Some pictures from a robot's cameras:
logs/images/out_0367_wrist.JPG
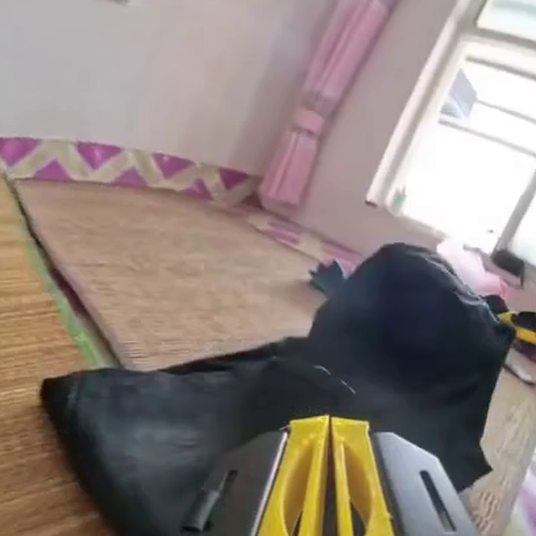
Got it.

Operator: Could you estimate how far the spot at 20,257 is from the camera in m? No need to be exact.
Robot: 0.6
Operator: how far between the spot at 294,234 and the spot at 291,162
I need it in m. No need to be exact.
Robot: 0.6
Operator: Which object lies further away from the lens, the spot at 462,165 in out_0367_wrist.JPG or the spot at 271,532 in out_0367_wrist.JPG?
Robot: spot at 462,165 in out_0367_wrist.JPG
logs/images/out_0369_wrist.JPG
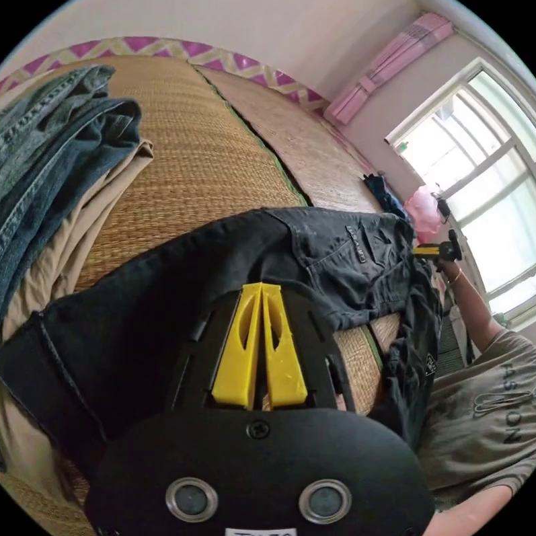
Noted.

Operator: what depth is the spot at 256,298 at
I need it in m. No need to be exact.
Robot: 0.1
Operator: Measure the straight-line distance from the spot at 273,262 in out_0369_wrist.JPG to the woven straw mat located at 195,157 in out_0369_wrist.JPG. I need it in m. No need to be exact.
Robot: 0.2
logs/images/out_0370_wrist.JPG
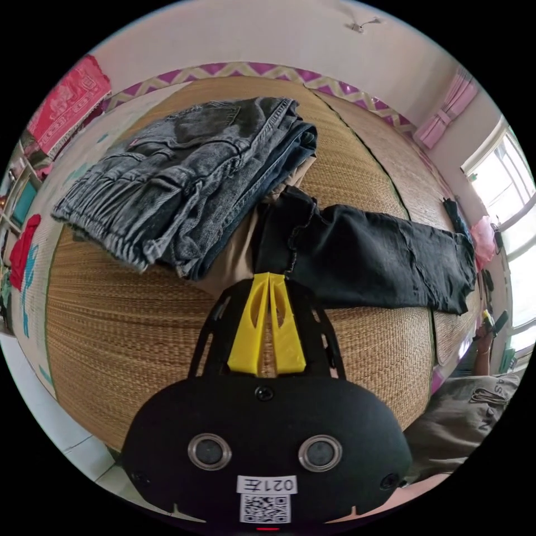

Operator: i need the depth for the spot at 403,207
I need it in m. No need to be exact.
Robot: 0.3
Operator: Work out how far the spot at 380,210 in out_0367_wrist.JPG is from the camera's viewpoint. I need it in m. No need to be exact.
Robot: 2.0
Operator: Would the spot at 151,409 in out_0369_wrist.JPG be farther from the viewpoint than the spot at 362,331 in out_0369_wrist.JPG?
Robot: No
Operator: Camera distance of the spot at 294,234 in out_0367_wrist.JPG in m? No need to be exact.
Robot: 1.8
